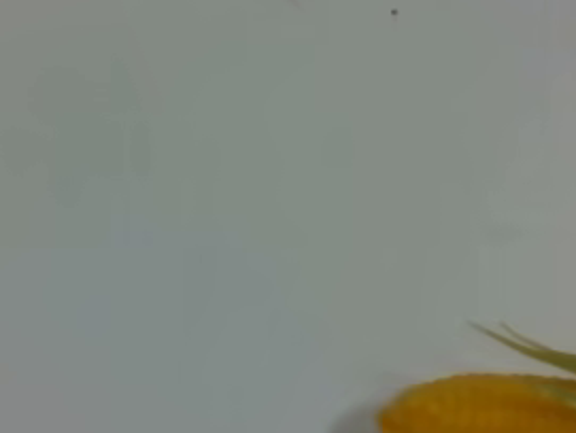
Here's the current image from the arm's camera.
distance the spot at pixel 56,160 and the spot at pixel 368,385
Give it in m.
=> Straight line: 0.16 meters.
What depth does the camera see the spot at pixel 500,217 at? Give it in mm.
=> 501 millimeters from the camera.
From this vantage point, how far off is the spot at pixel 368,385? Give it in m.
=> The camera is 0.45 meters from the spot at pixel 368,385.
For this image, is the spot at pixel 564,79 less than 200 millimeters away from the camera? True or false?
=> False.
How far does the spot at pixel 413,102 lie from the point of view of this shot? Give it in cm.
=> That's 54 centimeters.
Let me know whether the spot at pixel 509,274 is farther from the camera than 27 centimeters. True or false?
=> True.
